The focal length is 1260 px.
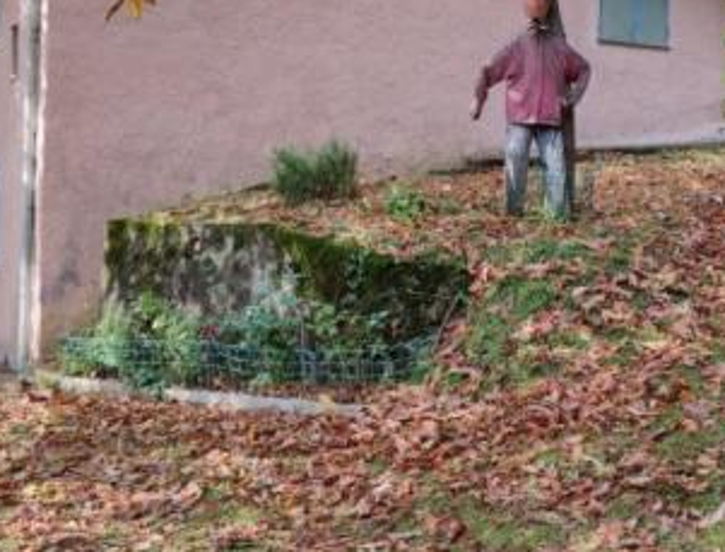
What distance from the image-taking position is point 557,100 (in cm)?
990

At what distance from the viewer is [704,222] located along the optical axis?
10183 mm

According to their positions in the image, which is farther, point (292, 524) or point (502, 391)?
point (502, 391)

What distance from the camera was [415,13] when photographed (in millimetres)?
13724

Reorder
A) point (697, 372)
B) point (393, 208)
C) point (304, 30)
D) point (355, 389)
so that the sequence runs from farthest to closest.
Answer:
1. point (304, 30)
2. point (393, 208)
3. point (355, 389)
4. point (697, 372)

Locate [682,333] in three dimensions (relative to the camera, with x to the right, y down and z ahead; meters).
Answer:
(2.04, 0.37, 7.93)

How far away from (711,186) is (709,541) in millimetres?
6841

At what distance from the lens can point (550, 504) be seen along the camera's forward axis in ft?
19.8

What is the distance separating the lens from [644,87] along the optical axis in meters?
15.5

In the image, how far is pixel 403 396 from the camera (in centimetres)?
840

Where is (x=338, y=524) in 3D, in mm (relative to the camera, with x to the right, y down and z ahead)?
(-114, 1200, 6169)

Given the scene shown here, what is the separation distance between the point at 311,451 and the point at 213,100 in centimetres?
598

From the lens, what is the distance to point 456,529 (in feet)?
19.3

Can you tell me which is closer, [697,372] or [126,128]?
[697,372]

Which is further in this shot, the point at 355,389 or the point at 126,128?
the point at 126,128

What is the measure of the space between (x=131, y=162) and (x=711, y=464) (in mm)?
7587

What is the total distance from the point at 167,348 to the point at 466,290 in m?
2.46

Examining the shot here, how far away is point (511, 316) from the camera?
865 centimetres

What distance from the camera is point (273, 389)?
9262 mm

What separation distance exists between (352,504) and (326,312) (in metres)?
3.13

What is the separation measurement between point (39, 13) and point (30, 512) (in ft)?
21.6

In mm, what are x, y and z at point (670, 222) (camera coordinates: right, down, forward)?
(2527, -434, 10196)

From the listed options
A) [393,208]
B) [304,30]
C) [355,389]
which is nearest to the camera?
[355,389]
